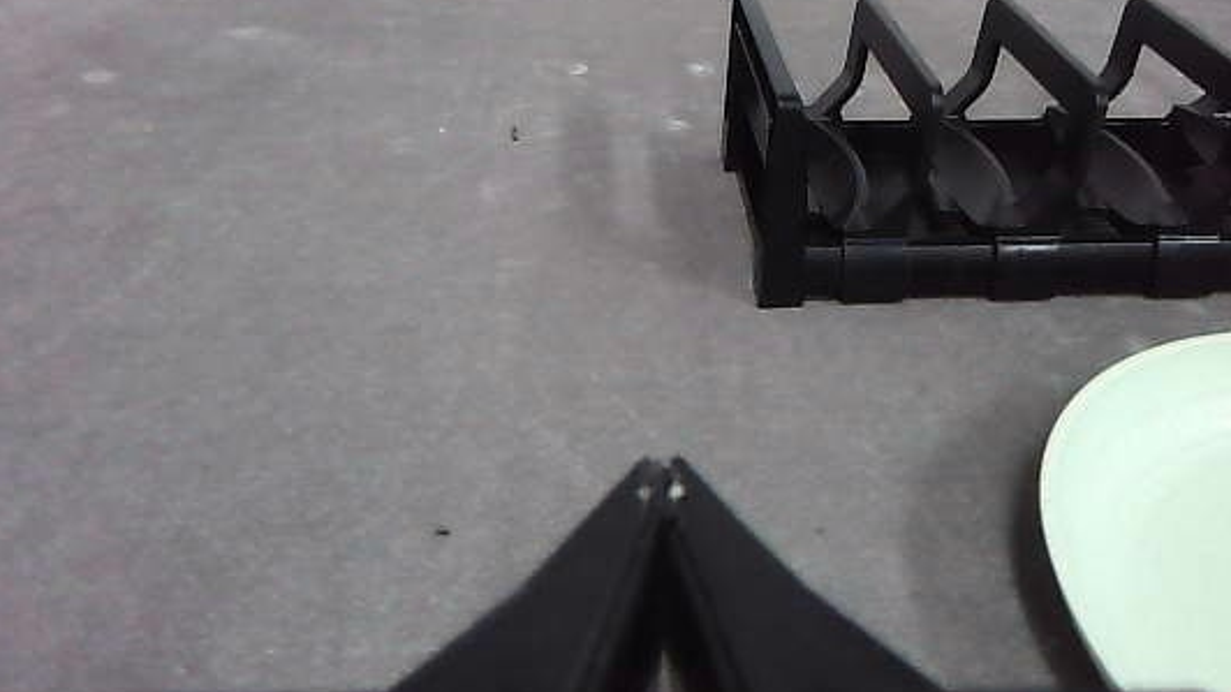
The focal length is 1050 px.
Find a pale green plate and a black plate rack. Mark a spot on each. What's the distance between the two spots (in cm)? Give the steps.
Pale green plate: pixel (1211, 475), depth ≈ 29.5 cm
Black plate rack: pixel (1222, 193), depth ≈ 36.9 cm
Gap across the image ≈ 9.5 cm
Depth gap = 36.9 - 29.5 = 7.4 cm
Distance = √(gap across the image² + depth gap²) = √(9.5² + 7.4²) = 12.0 cm
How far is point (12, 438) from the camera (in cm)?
30.1
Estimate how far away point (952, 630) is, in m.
0.256
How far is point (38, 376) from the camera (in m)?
0.324
